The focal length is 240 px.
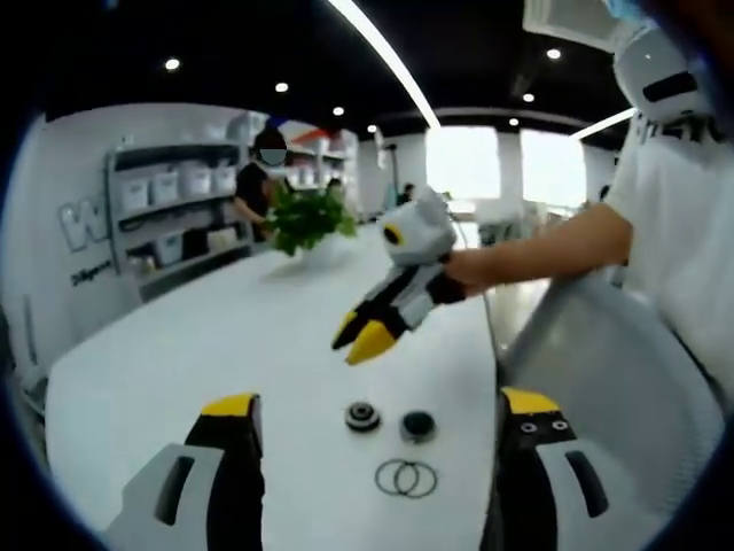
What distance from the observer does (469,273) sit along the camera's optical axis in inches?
10.95

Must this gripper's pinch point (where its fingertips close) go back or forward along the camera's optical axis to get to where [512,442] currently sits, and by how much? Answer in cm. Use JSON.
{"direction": "back", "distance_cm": 5.1}

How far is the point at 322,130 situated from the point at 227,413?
4.47 m

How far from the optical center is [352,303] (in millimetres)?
605

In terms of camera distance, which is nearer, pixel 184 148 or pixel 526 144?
pixel 184 148

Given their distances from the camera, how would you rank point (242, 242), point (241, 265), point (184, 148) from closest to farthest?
point (241, 265) → point (184, 148) → point (242, 242)

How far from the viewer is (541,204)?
12.629 ft

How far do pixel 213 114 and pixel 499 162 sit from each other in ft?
16.45

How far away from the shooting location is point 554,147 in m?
3.40

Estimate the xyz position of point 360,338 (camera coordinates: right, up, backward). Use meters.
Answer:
(-0.012, -0.052, -0.230)

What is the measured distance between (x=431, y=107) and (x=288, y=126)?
2.61m

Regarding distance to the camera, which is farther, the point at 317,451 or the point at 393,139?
the point at 393,139

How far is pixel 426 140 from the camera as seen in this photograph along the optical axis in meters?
4.57

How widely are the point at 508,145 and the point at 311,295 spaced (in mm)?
5228

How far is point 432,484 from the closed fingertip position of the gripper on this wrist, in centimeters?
16.9

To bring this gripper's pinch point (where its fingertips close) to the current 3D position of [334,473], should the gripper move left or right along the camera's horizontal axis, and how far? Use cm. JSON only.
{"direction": "left", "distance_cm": 4.6}

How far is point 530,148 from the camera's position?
368.9 centimetres

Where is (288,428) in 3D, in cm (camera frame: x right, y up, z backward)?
(-10.9, -18.6, -26.1)

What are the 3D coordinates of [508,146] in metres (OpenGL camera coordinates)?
(2.781, 2.824, -3.898)

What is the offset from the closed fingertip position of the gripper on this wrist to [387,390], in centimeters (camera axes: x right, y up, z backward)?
(1.6, -9.4, -20.8)

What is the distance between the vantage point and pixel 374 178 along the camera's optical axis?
192.91 inches

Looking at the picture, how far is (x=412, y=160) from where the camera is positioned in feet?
15.83

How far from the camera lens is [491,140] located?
4.01 meters

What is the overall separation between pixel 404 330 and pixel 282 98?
159.60 inches

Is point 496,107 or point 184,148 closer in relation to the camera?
point 184,148

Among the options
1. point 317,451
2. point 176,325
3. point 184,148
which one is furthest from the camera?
point 184,148

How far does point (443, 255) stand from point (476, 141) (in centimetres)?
528.0
